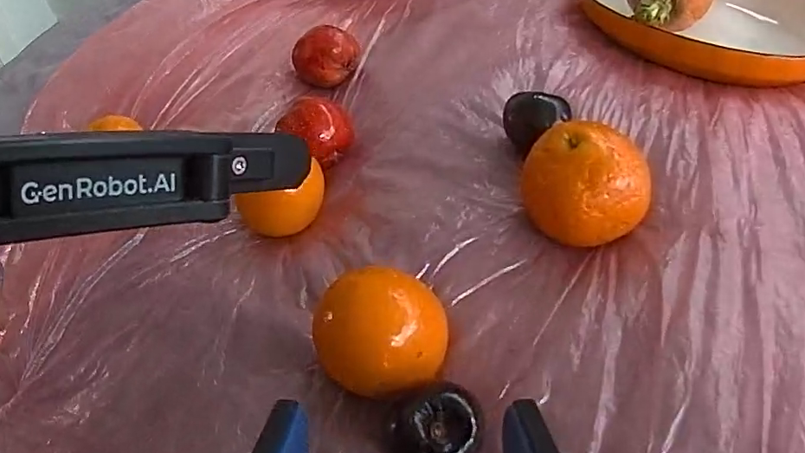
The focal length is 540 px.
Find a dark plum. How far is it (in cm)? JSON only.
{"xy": [436, 430], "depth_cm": 13.5}
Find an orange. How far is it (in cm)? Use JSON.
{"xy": [380, 331], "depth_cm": 14.5}
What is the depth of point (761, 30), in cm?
23.5
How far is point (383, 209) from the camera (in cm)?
20.4
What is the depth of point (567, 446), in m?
0.13
